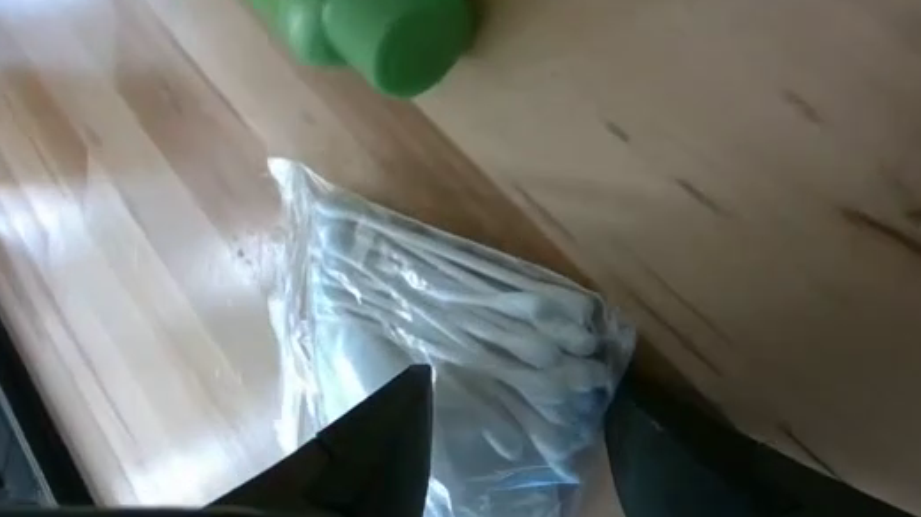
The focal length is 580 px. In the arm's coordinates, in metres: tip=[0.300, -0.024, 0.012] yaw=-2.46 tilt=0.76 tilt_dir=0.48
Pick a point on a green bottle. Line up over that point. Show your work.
Green bottle: at (388, 27)
Where the gripper would land: (523, 404)
Error right in the image ~ -0.015 m
Error up in the image ~ 0.067 m
Image right, in the arm's axes = (cos(yaw), sin(yaw)) = (cos(-2.46), sin(-2.46)) = (-0.777, -0.630)
Image up, in the arm's axes = (-sin(yaw), cos(yaw)) = (0.630, -0.777)
Move = error right * image right + error up * image up = -0.015 * (-0.777, -0.630) + 0.067 * (0.630, -0.777) = (0.054, -0.043) m
Target = tip + move = (0.300, -0.024) + (0.054, -0.043) = (0.354, -0.067) m
Length of the move = sqrt(0.054**2 + (-0.043)**2) = 0.069 m
Lined up before moving (within 0.02 m)? 0.069 >= 0.02, so no
